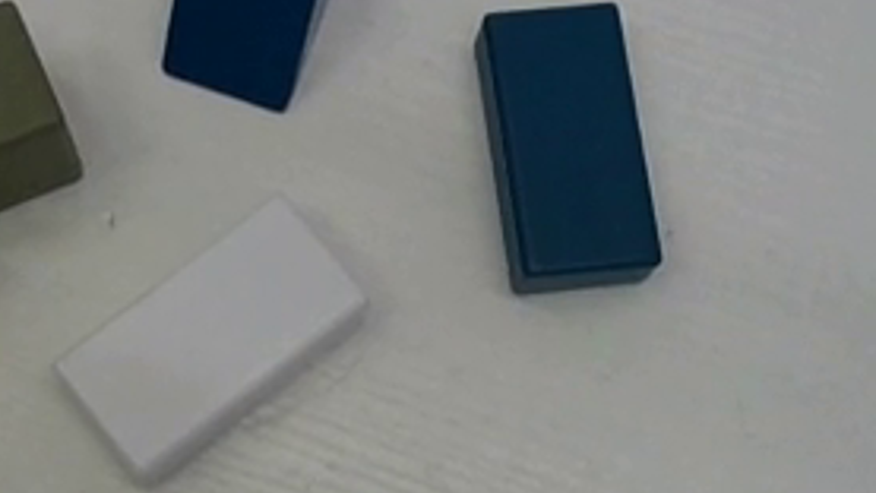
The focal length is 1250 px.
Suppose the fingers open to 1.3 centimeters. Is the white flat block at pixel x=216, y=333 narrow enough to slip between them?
nope

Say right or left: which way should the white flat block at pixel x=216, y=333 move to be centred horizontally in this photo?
right

